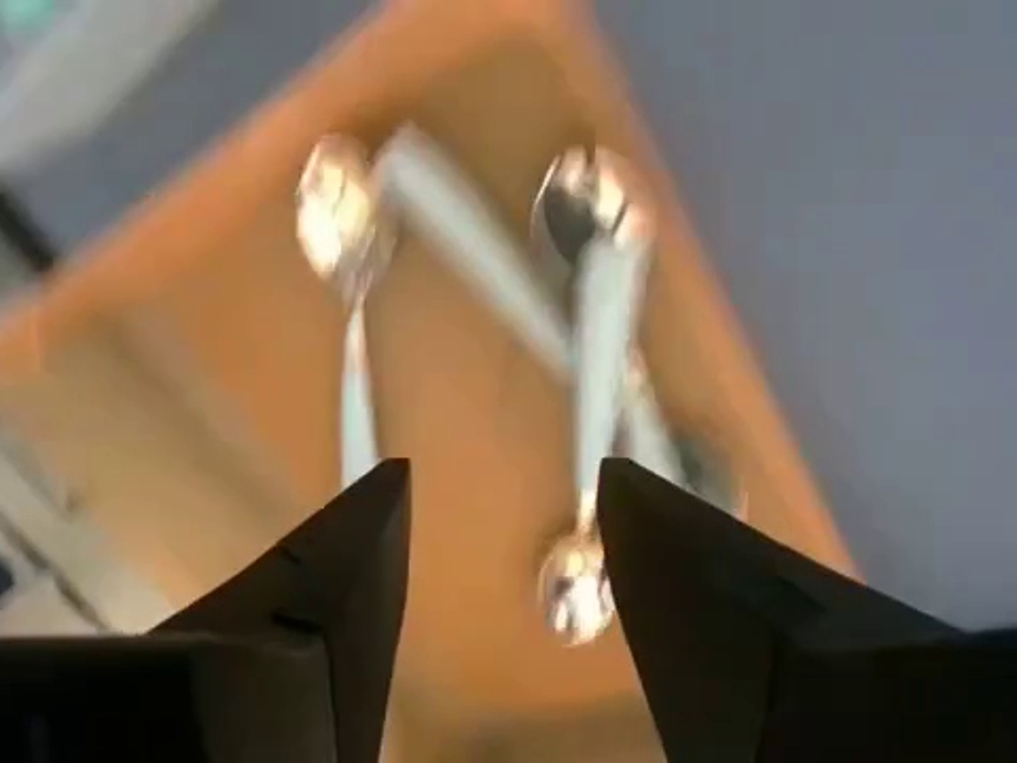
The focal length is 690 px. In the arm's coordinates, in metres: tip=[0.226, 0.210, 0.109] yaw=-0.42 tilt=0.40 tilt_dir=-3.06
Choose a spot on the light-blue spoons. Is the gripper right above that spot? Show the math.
Light-blue spoons: pixel (598, 318)
Spot straight below the gripper: (617, 283)
Error right in the picture ~ -0.004 m
Error up in the picture ~ -0.011 m
Picture right, in the arm's axes = (cos(yaw), sin(yaw)) = (cos(-0.42), sin(-0.42)) = (0.913, -0.408)
Picture up, in the arm's axes = (-sin(yaw), cos(yaw)) = (0.408, 0.913)
Move = error right * picture right + error up * picture up = -0.004 * (0.913, -0.408) + (-0.011) * (0.408, 0.913) = (-0.008, -0.008) m
Target = tip + move = (0.226, 0.210) + (-0.008, -0.008) = (0.218, 0.202) m
Distance to move = sqrt((-0.008)**2 + (-0.008)**2) = 0.011 m
Lined up (within 0.02 m)? 0.011 < 0.02, so yes
